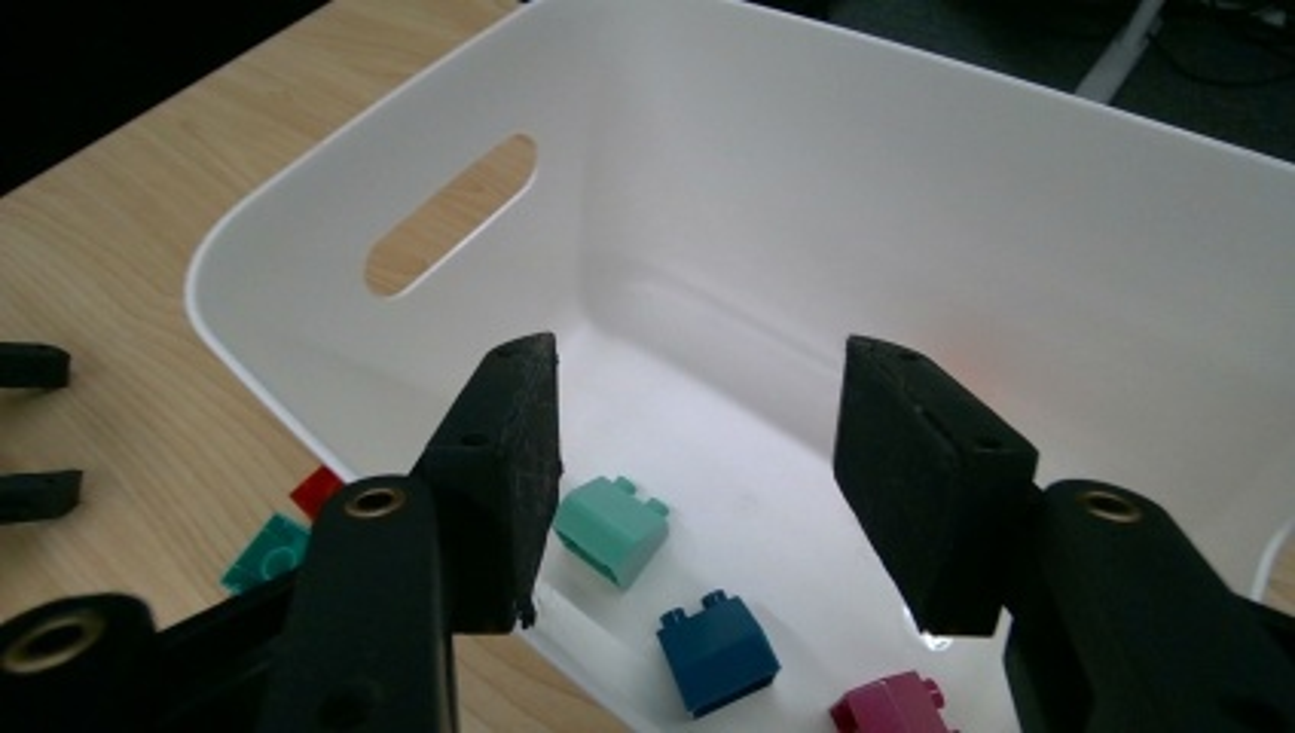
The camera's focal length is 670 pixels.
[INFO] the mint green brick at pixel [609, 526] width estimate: 4 centimetres
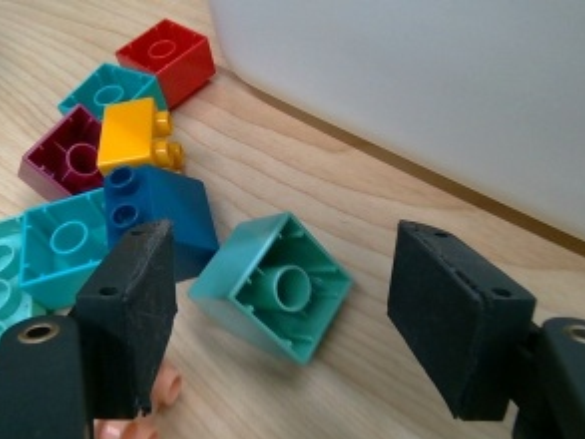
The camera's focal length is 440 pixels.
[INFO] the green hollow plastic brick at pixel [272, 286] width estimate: 4 centimetres
